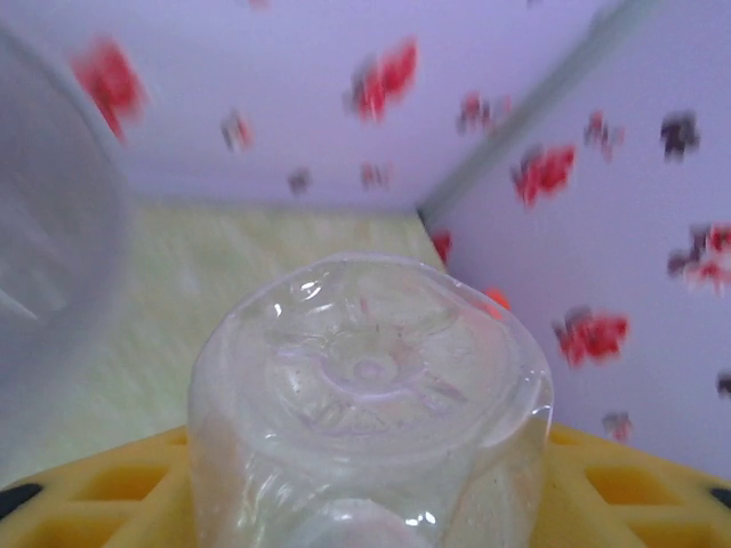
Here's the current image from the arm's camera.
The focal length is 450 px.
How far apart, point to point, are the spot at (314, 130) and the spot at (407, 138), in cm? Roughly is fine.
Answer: They're about 17 cm apart.
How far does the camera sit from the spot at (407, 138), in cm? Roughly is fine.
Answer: Around 71 cm.
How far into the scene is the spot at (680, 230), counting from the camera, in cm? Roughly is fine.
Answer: Its depth is about 60 cm.
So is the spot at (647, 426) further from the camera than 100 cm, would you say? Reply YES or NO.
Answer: NO.
